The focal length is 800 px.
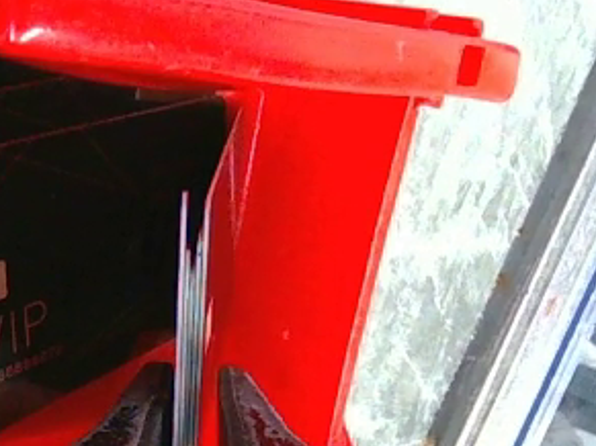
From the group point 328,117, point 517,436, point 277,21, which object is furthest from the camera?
point 517,436

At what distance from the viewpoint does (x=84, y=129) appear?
16.5cm

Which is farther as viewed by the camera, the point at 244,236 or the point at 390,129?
the point at 244,236

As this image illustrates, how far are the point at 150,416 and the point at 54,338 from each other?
2.83 inches

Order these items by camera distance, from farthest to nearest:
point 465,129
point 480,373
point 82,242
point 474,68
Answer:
point 480,373 → point 465,129 → point 82,242 → point 474,68

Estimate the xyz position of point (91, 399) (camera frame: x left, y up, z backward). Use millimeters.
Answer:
(50, -43, -188)

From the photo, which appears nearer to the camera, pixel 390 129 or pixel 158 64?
pixel 158 64

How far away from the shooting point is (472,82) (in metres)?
0.141

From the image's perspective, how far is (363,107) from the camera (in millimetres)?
195

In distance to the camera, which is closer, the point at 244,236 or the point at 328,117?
the point at 328,117

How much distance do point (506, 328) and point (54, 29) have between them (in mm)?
328

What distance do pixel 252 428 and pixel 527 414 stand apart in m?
0.347

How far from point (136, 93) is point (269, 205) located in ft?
0.180

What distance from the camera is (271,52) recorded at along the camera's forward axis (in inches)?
4.14

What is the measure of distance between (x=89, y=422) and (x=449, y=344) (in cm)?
18.9

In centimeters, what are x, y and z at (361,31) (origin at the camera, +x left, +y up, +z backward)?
(-0.9, 2.7, -11.6)

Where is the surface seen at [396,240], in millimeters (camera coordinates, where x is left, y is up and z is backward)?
(-33, -6, -285)

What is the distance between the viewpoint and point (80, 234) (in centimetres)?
17.1

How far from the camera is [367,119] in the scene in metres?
0.194

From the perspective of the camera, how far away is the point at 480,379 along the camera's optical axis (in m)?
0.378

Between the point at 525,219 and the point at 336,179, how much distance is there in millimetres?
197

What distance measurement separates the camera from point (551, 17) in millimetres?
314

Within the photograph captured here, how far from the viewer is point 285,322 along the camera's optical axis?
0.214 m
